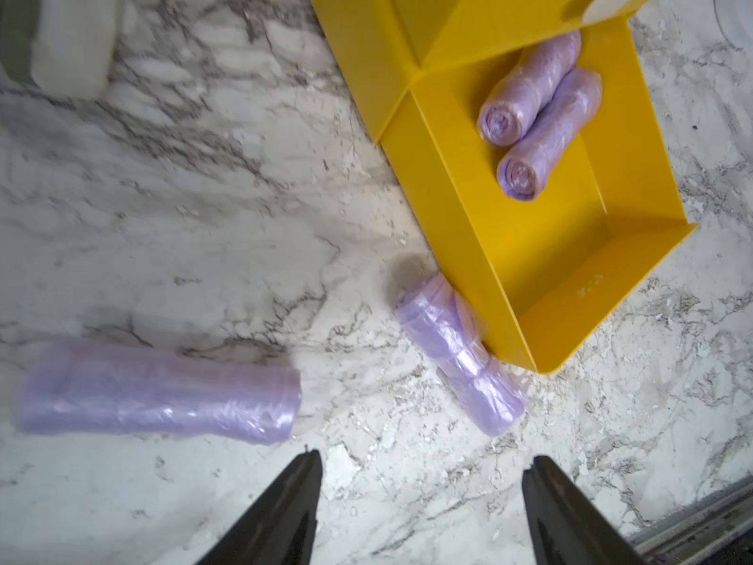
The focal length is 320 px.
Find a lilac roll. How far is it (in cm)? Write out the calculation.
Pixel: (523, 92)
Endpoints: (511, 70), (550, 100)
Span in pixels = sqrt((550 - 511)^2 + (100 - 70)^2) = 49 px
Real span: about 3.4 cm
Depth = focal length * real span / span in pixels = 320 * 3.4 / 49 = 22.2 cm
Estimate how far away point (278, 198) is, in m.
0.183
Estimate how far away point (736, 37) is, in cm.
38.1
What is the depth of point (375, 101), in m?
0.171
